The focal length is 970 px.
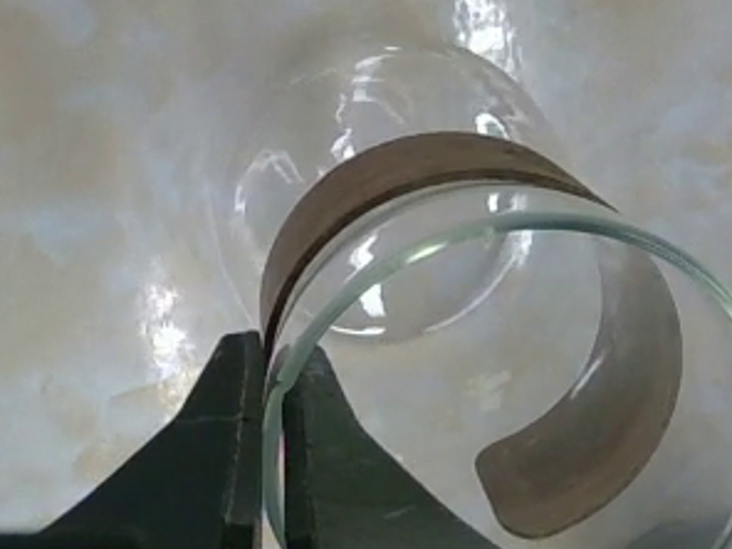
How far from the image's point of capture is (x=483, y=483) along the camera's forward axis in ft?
0.611

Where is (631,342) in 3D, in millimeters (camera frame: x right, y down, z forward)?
(47, 12, 180)

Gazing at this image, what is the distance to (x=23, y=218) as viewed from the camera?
0.243 metres

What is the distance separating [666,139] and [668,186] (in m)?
0.014

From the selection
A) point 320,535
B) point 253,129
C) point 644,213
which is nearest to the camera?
point 320,535

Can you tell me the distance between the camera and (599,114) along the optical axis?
271 millimetres

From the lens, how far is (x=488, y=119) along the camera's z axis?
0.867 feet

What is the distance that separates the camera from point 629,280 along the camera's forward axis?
0.176 m

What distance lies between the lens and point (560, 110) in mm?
268

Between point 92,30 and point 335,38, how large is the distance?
61 millimetres

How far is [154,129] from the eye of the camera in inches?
9.61

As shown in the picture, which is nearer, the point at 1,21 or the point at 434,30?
the point at 1,21

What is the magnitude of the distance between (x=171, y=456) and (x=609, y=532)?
0.340ft

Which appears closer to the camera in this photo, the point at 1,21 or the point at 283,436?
the point at 283,436

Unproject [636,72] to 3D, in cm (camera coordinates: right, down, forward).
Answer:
(7.3, -5.5, 27.0)

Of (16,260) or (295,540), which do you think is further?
(16,260)

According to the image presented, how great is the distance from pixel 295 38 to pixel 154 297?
79mm

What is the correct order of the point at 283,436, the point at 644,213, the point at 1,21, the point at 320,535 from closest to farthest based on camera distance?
the point at 320,535 → the point at 283,436 → the point at 1,21 → the point at 644,213

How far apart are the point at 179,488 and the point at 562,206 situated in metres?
0.084

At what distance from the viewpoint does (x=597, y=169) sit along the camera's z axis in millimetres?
276

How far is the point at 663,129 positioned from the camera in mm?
277

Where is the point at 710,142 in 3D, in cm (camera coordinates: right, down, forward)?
(9.7, -3.8, 28.2)

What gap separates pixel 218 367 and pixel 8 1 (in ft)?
0.465
